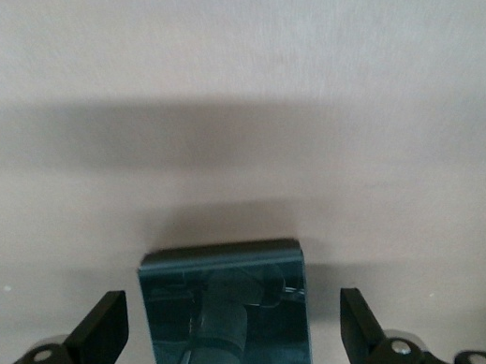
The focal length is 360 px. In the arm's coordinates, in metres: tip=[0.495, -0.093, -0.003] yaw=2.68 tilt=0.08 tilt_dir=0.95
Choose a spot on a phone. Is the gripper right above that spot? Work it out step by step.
Phone: at (228, 322)
Where the gripper would land: (234, 296)
Gap right in the picture ≈ -0.002 m
Gap up in the picture ≈ -0.004 m
Picture right, in the arm's axes = (cos(yaw), sin(yaw)) = (cos(2.68), sin(2.68)) = (-0.895, 0.445)
Picture up, in the arm's axes = (-sin(yaw), cos(yaw)) = (-0.445, -0.895)
Move = gap right × picture right + gap up × picture up = -0.002 × (-0.895, 0.445) + (-0.004) × (-0.445, -0.895) = (0.004, 0.003) m
Goal = tip + move = (0.495, -0.093) + (0.004, 0.003) = (0.499, -0.090) m
Length of the move = √(0.004² + 0.003²) = 0.005 m
Lined up (within 0.02 m)? 0.005 < 0.02, so yes
